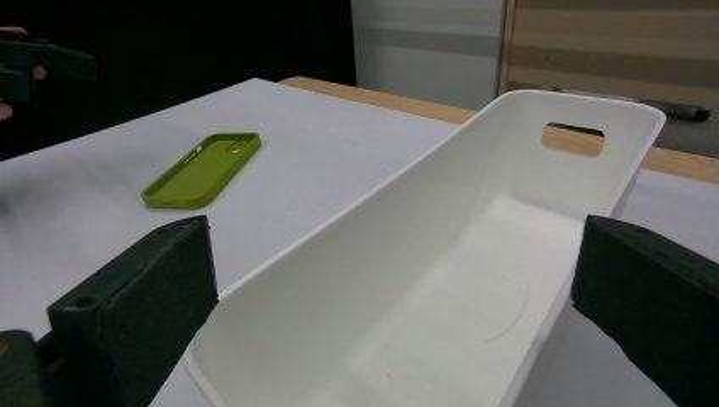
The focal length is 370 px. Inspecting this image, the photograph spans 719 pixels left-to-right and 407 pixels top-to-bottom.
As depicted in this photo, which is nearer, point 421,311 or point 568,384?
point 568,384

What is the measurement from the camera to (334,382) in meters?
0.20

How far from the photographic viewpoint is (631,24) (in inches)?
44.22

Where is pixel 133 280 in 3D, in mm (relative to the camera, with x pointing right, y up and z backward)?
(-38, -13, -62)

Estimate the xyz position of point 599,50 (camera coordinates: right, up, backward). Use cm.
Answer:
(79.6, 50.6, -120.9)

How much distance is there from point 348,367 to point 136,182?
0.35 metres

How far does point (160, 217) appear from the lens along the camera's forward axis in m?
0.35

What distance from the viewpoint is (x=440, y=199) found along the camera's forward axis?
238mm

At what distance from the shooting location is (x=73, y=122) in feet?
3.09

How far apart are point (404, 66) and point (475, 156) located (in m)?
1.47

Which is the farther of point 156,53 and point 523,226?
point 156,53

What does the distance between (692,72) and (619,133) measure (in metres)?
1.22

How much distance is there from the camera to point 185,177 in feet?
1.36

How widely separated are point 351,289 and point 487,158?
15.1 cm

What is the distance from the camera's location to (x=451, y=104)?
1.59m

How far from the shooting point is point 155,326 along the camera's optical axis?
0.07m

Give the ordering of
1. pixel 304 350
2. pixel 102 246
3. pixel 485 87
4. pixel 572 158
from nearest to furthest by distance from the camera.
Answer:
pixel 304 350, pixel 572 158, pixel 102 246, pixel 485 87
